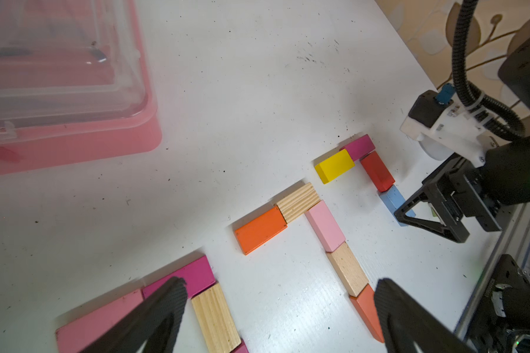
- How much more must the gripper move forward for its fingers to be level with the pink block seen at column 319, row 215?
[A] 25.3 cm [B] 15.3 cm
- B
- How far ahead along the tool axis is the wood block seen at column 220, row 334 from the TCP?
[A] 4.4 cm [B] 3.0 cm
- A
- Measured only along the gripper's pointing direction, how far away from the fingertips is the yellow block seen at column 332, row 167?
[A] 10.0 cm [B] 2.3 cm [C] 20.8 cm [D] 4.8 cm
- C
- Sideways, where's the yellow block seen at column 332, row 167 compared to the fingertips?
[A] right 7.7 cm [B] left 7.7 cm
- A
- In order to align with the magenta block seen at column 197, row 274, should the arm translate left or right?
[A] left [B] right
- A
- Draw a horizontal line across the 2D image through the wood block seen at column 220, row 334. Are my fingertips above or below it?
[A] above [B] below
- A
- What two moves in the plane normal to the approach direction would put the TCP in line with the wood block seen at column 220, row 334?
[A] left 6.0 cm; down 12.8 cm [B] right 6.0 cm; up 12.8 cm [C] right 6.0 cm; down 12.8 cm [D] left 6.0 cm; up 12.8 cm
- A
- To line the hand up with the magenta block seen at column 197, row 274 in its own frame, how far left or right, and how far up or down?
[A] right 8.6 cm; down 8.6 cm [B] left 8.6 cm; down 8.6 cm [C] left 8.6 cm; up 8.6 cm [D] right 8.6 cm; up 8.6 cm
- B
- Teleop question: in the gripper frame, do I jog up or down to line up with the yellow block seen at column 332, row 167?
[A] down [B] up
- A
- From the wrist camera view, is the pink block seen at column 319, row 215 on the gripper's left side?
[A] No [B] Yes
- A
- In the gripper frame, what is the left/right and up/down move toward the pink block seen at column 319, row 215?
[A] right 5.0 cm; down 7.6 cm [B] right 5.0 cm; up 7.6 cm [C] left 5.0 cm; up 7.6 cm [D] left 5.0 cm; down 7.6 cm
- A
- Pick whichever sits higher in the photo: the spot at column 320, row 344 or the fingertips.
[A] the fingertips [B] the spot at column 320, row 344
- A
